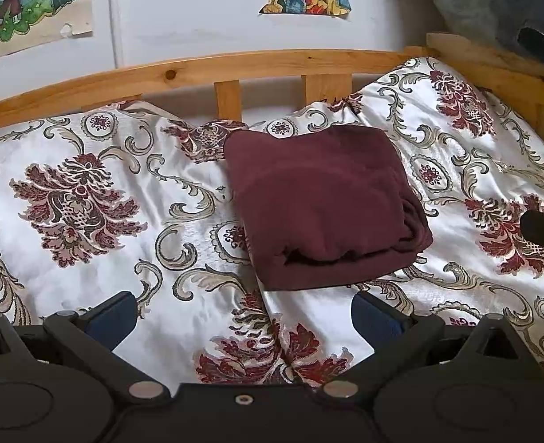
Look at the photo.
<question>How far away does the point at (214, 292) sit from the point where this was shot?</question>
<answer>31.8 cm</answer>
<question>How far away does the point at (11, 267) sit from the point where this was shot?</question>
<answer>23.5 cm</answer>
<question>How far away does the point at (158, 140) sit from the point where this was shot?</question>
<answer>53.2 cm</answer>
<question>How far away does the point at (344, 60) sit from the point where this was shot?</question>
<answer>67.4 cm</answer>
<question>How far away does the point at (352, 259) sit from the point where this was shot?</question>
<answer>32.4 cm</answer>
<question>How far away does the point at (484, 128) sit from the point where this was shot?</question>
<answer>51.7 cm</answer>
